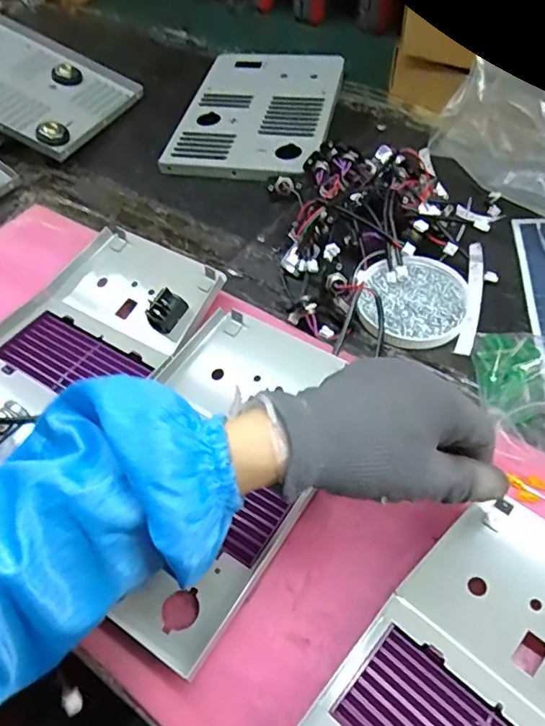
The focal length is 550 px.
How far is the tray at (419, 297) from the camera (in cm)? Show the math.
Edges: (357, 304), (467, 304)
True size: about 9.7 cm
Size in the image = 467 - 357 = 110 px
Depth = focal length * true size / size in the image = 550 * 9.7 / 110 = 48.5 cm
